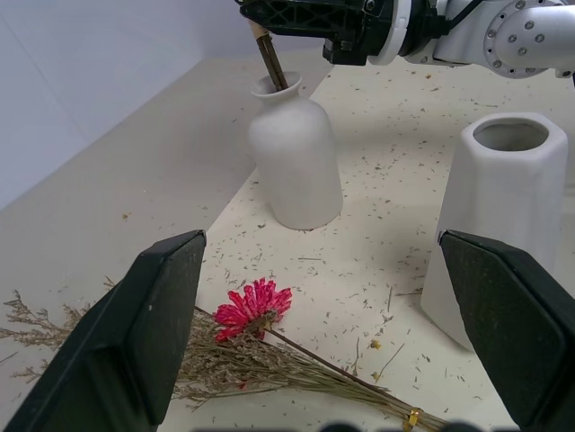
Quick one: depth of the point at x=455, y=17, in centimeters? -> 25.7 cm
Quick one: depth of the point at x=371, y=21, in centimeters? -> 24.9 cm
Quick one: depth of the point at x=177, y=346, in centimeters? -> 8.0 cm
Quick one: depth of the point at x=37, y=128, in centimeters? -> 59.0 cm
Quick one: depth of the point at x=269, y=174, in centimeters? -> 32.0 cm
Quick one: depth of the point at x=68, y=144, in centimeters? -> 64.2 cm
